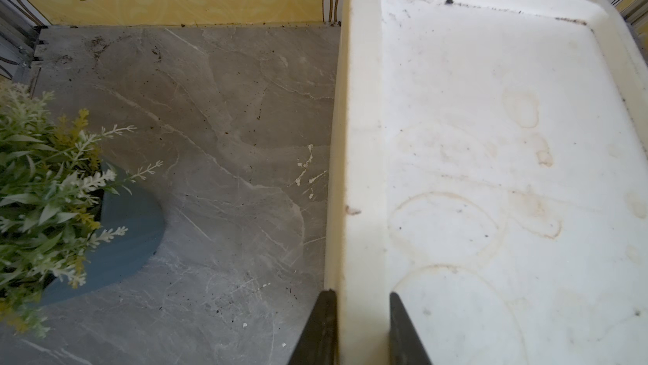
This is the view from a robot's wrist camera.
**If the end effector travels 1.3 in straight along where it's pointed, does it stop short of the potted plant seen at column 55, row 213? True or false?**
true

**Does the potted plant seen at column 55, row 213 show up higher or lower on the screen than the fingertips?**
higher

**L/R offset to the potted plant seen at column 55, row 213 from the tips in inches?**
left by 7.7

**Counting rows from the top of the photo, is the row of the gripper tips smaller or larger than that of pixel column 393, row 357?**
smaller

